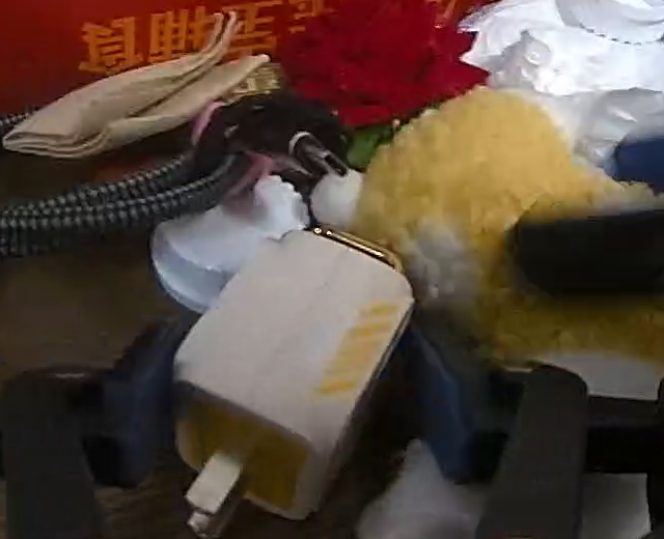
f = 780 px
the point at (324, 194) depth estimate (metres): 0.180
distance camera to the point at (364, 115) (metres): 0.206
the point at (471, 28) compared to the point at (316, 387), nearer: point at (316, 387)
